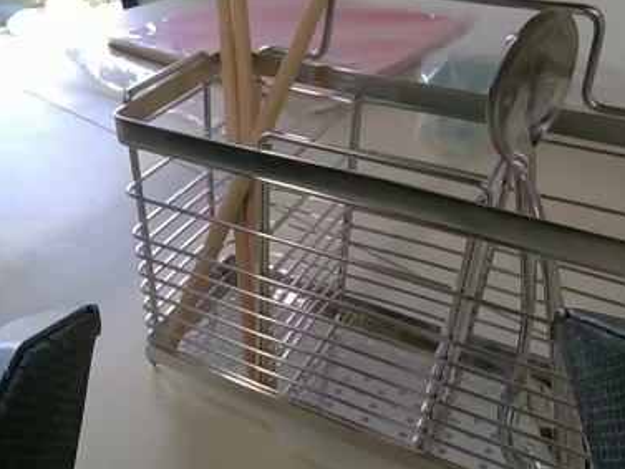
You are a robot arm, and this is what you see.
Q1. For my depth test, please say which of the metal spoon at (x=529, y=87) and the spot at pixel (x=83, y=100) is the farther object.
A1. The spot at pixel (x=83, y=100)

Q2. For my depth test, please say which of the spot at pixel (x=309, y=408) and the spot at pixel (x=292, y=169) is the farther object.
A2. The spot at pixel (x=309, y=408)

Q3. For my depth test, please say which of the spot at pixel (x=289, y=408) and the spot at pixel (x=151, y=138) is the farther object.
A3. The spot at pixel (x=289, y=408)

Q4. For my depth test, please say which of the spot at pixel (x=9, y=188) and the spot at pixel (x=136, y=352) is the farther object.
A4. The spot at pixel (x=9, y=188)

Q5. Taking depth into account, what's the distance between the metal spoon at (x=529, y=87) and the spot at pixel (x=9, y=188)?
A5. 15.4 inches

